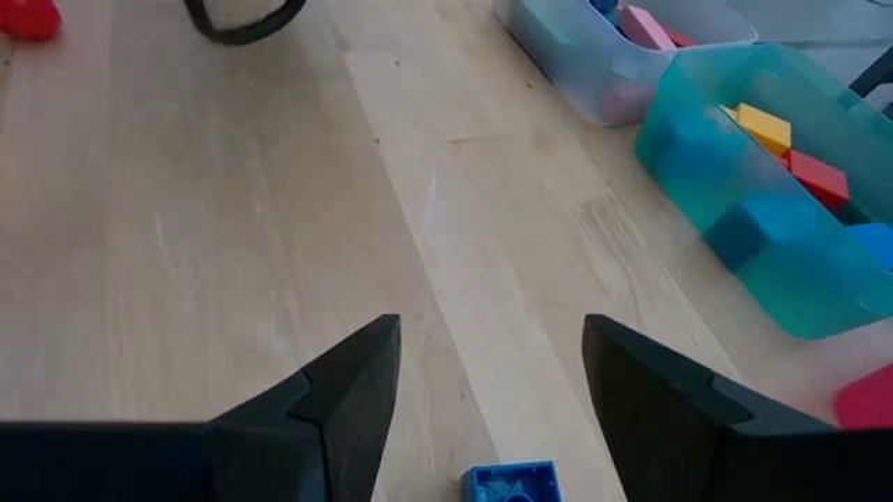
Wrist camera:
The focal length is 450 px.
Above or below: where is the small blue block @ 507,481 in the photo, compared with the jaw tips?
below

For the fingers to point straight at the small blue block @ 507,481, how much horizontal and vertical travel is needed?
1.1 centimetres right, then 8.2 centimetres down

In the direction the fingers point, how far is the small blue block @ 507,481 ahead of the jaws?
3.1 centimetres

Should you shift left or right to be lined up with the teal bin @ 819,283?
right

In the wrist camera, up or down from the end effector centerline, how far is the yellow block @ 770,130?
2.6 centimetres up

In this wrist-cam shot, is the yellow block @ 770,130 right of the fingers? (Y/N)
Y

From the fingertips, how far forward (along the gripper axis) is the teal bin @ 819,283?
11.4 centimetres

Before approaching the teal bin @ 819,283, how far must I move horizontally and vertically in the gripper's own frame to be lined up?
17.9 centimetres right, then 4.0 centimetres down

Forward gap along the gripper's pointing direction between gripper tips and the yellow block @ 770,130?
22.9 centimetres

